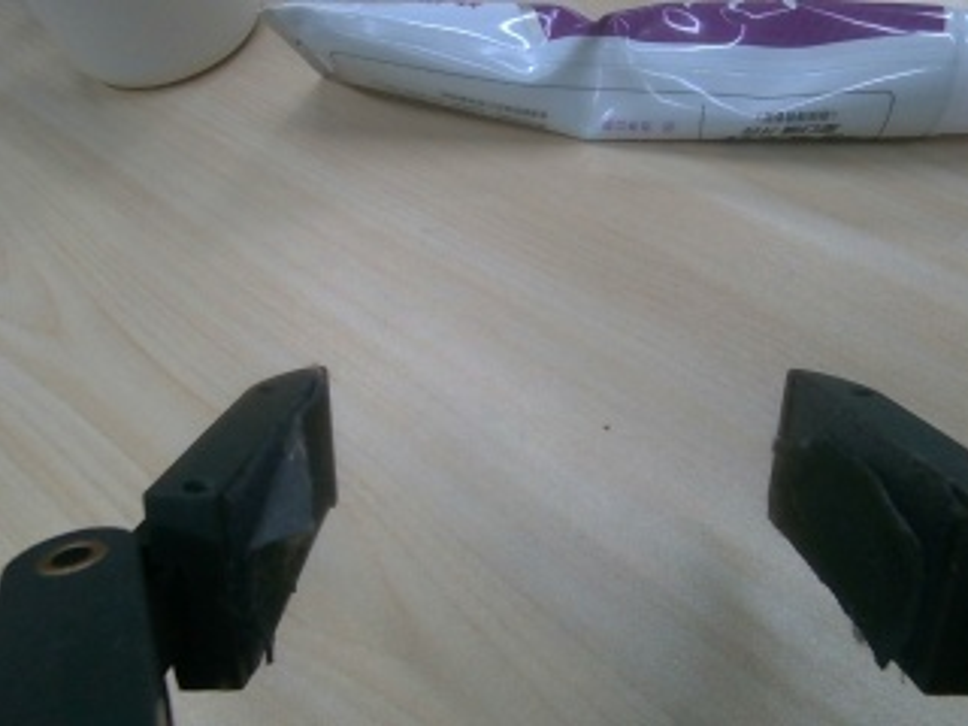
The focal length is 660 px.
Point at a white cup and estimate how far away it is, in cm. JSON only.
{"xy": [137, 43], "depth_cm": 20.7}
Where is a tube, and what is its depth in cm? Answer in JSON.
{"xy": [797, 68], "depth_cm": 16.4}
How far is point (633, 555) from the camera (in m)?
0.13
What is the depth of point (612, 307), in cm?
15.9
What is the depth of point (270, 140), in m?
0.21
